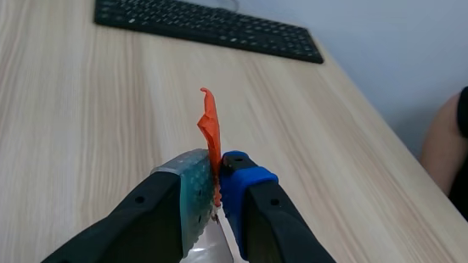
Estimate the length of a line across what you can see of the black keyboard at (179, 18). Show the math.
Actual size ≈ 40.5 cm
Edges: (95, 3), (312, 42)
Size in the image = √((312 - 95)² + (42 - 3)²) = 220 px
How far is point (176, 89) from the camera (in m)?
0.448
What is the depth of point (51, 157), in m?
0.313
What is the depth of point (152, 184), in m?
0.095
